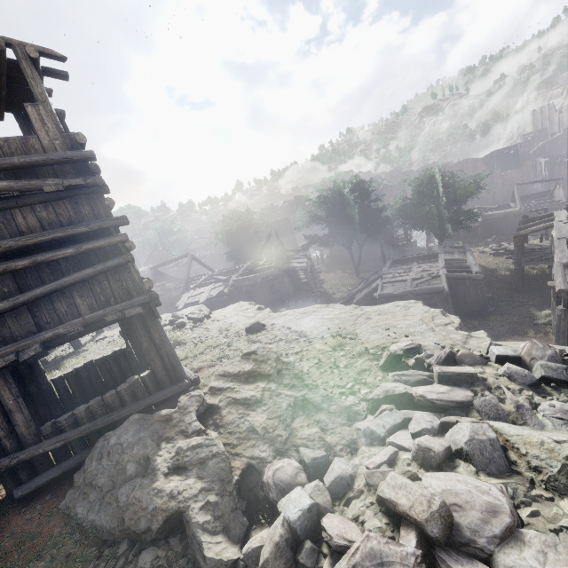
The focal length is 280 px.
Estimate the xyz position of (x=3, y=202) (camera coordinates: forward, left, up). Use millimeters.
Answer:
(5469, 5409, 1564)

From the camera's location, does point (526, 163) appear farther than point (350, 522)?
Yes

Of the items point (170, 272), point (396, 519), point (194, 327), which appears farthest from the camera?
point (170, 272)

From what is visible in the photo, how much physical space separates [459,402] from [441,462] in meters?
1.40

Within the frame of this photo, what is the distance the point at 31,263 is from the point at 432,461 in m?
7.58

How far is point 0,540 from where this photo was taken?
191 inches

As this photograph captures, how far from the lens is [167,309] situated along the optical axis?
27.1 meters

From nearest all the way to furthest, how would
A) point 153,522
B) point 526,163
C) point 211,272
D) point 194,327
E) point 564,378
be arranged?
point 153,522
point 564,378
point 194,327
point 211,272
point 526,163

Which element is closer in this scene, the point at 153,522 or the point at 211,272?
the point at 153,522

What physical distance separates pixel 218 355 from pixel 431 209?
31018mm

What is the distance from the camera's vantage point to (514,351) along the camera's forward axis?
218 inches

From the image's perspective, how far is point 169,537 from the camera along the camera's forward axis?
412 centimetres

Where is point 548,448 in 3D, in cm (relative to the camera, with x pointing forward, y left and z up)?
(342, -319, -198)

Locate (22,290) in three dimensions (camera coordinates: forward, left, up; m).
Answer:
(5.65, 5.20, -0.13)

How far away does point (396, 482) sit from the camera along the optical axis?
128 inches

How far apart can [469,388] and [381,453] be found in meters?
2.09

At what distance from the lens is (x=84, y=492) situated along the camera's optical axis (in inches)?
200

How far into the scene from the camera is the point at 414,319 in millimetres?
8273

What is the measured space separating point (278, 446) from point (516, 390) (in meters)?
4.05

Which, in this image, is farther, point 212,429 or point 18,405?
point 18,405

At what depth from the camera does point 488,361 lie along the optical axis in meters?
5.78

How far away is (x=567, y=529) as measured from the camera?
2842 mm

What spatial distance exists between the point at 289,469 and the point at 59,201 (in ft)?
22.4
